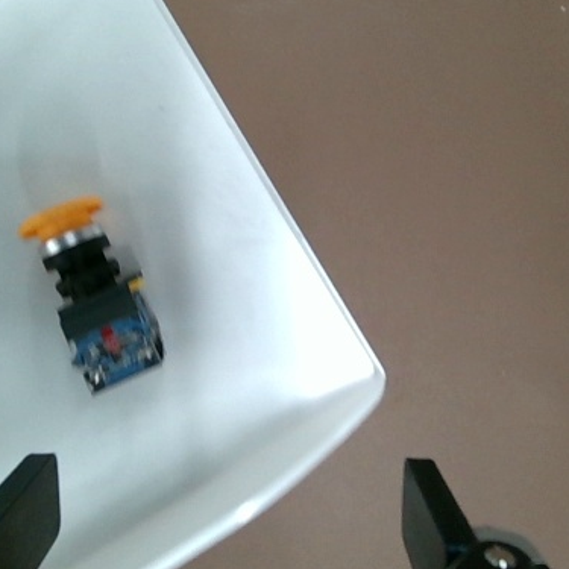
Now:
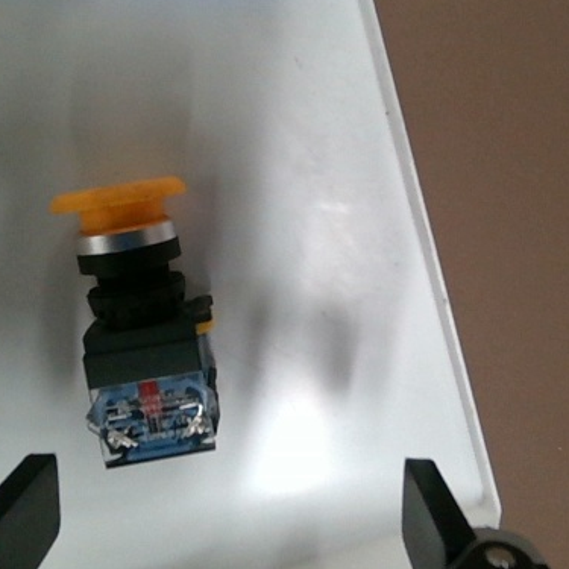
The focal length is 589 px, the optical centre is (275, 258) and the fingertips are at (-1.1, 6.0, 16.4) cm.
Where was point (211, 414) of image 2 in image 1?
[153, 341]
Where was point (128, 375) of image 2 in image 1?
[91, 327]
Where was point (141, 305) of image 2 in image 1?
[89, 278]
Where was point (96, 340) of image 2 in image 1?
[65, 310]
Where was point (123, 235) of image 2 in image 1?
[67, 237]
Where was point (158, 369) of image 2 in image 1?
[110, 318]
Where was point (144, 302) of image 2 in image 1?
[90, 276]
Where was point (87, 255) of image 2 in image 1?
[48, 257]
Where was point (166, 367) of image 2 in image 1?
[115, 315]
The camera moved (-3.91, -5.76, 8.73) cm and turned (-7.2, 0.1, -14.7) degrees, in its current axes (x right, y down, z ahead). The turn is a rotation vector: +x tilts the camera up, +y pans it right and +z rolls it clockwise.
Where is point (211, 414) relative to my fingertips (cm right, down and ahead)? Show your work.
Same point in image 1: (153, 341)
Lens distortion: small
Without the rotation = (153, 341) rotated by (7.2, -0.1, 14.7) degrees = (145, 234)
Disparity in y = 234 - 414 = -180 px
Pixels from centre = 234 - 258 = -24 px
Depth = (focal length * move down - pixels from centre * move ahead) / disparity = (589 * (-5.76) - (-24) * 8.73) / (-180) = (-3392.64 - (-209.52)) / (-180) = -3183.12 / (-180) = 17.7 cm
Right of the camera = (x - centre x) * depth / focal length = (211 - 275) * 17.7 / 589 = -1.9 cm
Down from the camera = (y - centre y) * depth / focal length = (414 - 258) * 17.7 / 589 = 4.7 cm
From the fingertips = (right, down, depth) - fingertips = (-1.9, 4.7, 17.7) - (-1.1, 6.0, 16.4) = (-0.8, -1.3, 1.3) cm
If I closed now, would that point be between the fingertips? maybe
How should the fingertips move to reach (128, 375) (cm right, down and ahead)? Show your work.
Same point in image 1: (91, 327)
Lens distortion: small
Without the rotation = (91, 327) rotated by (7.2, -0.1, 14.7) degrees = (88, 205)
Disparity in y = 205 - 375 = -170 px
Pixels from centre = 205 - 258 = -53 px
Depth = (focal length * move down - pixels from centre * move ahead) / disparity = (589 * (-5.76) - (-53) * 8.73) / (-170) = (-3392.64 - (-462.69)) / (-170) = -2929.95 / (-170) = 17.2 cm
Right of the camera = (x - centre x) * depth / focal length = (128 - 275) * 17.2 / 589 = -4.3 cm
Down from the camera = (y - centre y) * depth / focal length = (375 - 258) * 17.2 / 589 = 3.4 cm
From the fingertips = (right, down, depth) - fingertips = (-4.3, 3.4, 17.2) - (-1.1, 6.0, 16.4) = (-3.2, -2.6, 0.8) cm
If I closed now, would that point be between the fingertips? no
